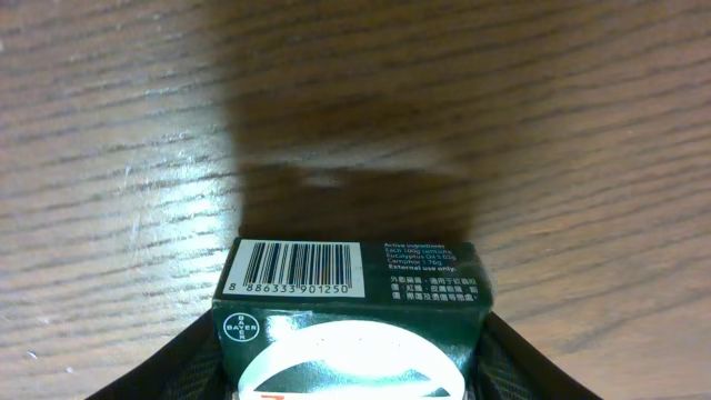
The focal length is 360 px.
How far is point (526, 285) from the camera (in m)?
0.111
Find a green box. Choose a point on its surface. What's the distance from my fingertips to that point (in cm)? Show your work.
Where the fingertips would meet: at (351, 330), depth ≈ 9.5 cm
Green box: at (349, 317), depth ≈ 7.4 cm
Forward = object depth − fingertip depth = 7.4 − 9.5 = -2.1 cm
Right of the fingertips ≈ 0.0 cm
Down from the fingertips ≈ -1.1 cm
Distance = √(forward² + right² + down²) = √((-2.1)² + 0.0² + (-1.1)²) = 2.4 cm
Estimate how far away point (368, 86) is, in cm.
7.8
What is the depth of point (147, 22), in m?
0.070
